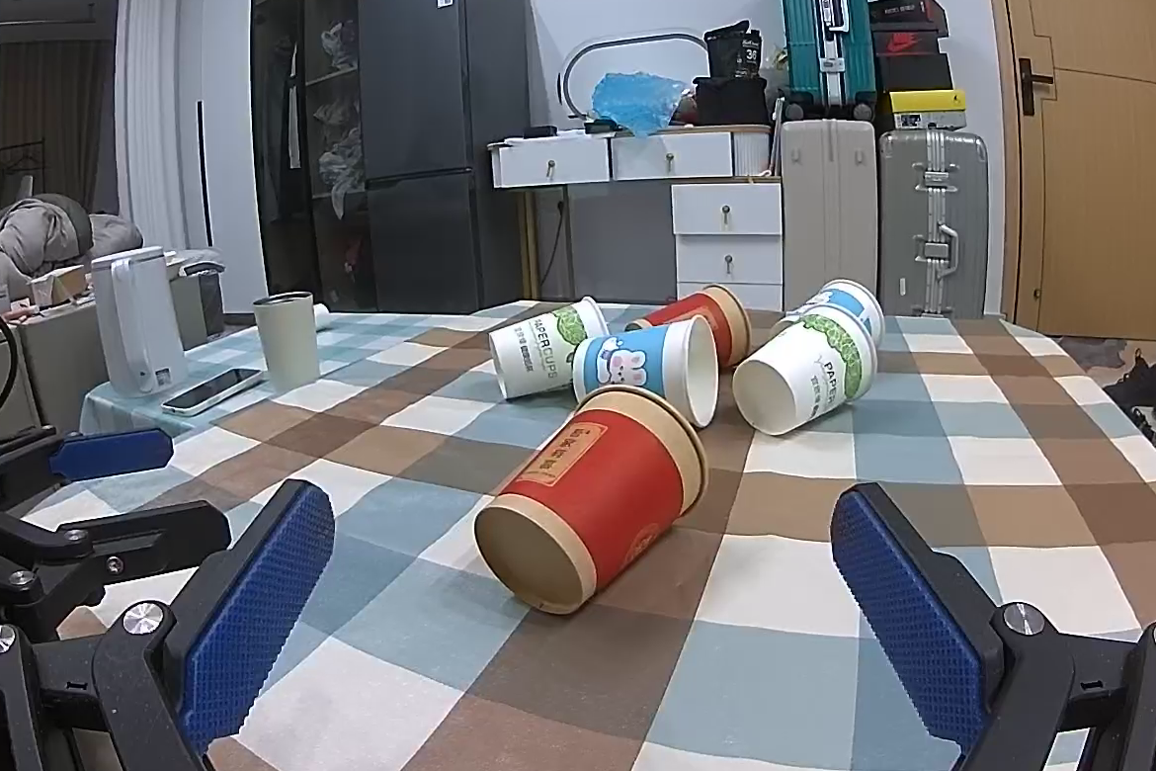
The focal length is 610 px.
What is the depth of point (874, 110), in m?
1.69
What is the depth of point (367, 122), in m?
2.21
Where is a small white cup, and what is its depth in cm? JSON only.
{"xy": [535, 354], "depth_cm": 45.2}
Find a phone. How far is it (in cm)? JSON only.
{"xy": [189, 403], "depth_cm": 71.9}
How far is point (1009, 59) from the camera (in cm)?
172.9
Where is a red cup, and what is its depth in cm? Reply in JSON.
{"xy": [622, 470], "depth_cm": 23.5}
